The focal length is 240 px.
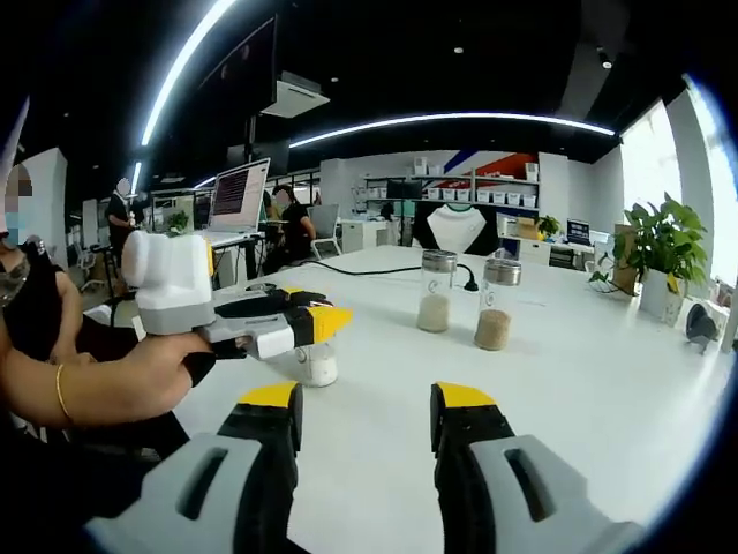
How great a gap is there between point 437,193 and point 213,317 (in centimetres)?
532.9

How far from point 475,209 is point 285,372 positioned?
48.52 inches

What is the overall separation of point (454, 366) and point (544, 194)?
5025 millimetres

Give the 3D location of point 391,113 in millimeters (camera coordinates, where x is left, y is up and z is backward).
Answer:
(-432, 2818, -3532)

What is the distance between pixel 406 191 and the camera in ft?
12.423

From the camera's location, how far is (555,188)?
11.324 feet

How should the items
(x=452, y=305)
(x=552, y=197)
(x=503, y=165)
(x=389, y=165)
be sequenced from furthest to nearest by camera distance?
(x=389, y=165), (x=503, y=165), (x=552, y=197), (x=452, y=305)

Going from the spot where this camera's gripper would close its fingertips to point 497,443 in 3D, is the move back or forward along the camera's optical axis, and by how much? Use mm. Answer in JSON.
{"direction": "back", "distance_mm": 78}

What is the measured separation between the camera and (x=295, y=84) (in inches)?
85.03

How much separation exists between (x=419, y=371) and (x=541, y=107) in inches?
169.12

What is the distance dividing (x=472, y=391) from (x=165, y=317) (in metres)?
0.181

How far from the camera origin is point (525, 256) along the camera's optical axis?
230.7cm

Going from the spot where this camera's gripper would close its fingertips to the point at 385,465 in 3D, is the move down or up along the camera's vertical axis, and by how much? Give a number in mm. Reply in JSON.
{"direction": "down", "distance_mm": 91}

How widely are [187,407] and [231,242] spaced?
0.521 meters

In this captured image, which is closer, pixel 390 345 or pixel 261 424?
pixel 261 424

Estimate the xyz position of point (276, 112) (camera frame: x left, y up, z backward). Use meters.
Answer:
(1.325, 2.390, -2.790)

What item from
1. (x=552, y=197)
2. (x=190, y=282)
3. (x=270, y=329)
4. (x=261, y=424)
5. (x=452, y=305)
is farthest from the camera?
(x=552, y=197)

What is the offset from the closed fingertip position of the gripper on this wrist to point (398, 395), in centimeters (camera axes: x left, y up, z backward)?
(-2.2, -6.9, -10.1)

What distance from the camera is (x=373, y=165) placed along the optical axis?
17.796 feet

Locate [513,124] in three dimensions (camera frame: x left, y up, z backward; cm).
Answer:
(-278.3, 286.9, -329.6)

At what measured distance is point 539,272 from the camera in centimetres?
77.2

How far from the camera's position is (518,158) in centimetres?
385.5

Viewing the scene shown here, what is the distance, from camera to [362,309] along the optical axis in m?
0.452

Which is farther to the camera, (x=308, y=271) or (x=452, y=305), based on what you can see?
(x=308, y=271)

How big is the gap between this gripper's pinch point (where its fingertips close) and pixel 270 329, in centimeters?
8.8

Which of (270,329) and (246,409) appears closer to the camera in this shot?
(246,409)

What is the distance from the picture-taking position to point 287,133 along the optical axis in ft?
13.239
